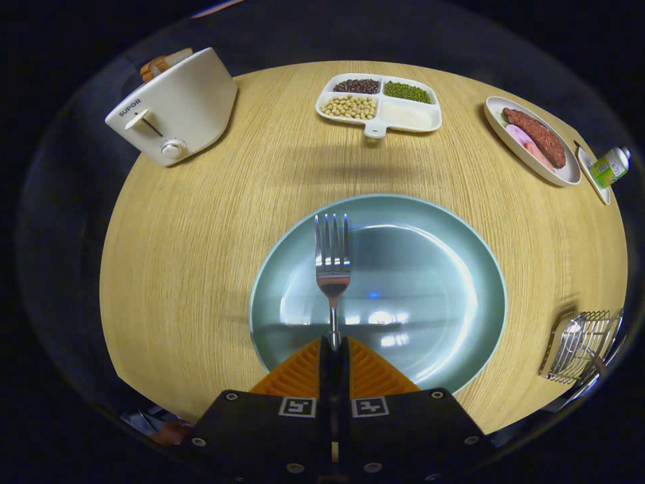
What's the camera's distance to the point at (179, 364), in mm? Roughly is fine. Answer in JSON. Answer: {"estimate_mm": 188}
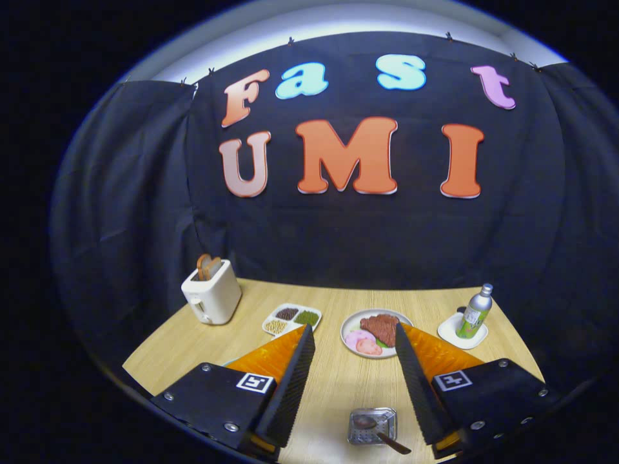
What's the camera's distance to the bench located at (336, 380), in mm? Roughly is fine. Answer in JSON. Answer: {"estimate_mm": 377}
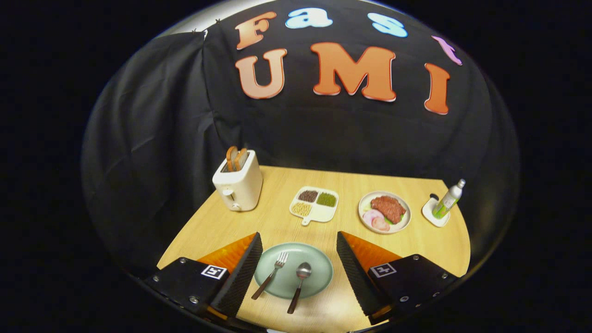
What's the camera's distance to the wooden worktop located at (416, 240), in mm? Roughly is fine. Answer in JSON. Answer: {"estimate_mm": 341}
